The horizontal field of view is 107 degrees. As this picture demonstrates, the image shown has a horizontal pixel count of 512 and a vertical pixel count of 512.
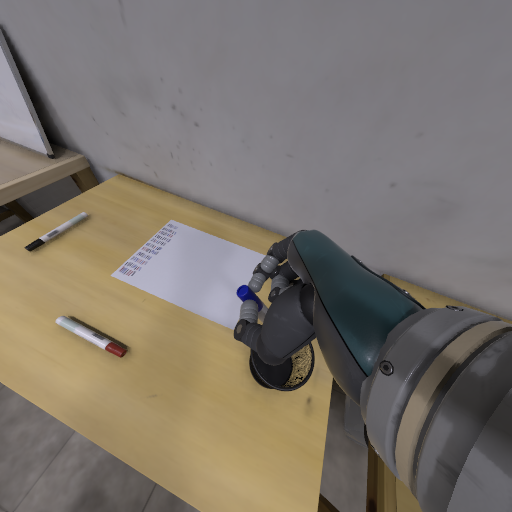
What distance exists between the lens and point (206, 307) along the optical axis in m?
0.40

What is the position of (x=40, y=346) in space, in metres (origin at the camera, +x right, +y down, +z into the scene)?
(-0.365, 0.153, 0.318)

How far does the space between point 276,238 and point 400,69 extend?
0.38 metres

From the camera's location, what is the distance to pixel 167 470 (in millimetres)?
251

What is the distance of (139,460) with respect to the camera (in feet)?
0.83

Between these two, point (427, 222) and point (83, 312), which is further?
point (427, 222)

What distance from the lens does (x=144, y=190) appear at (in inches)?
23.88

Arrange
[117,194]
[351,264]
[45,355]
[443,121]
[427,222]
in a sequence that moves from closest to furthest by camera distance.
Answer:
[351,264]
[443,121]
[45,355]
[427,222]
[117,194]

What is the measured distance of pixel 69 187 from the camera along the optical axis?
843 millimetres

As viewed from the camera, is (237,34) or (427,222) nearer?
(237,34)

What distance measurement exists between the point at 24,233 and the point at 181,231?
1.173 ft

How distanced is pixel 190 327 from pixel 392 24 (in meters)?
0.54

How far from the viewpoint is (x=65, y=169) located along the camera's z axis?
605 mm

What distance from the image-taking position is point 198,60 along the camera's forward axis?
1.112ft

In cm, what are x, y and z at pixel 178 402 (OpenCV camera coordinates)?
(-12.2, 23.1, 29.6)

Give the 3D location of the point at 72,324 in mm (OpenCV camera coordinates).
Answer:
(-324, 121, 331)

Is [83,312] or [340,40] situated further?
[83,312]

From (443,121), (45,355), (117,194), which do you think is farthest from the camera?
(117,194)

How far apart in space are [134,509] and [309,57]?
137.2 centimetres

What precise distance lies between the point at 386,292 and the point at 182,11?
49.7cm

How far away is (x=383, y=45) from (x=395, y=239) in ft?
1.12

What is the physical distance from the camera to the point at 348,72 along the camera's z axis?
0.919 feet

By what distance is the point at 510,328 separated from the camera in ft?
0.17
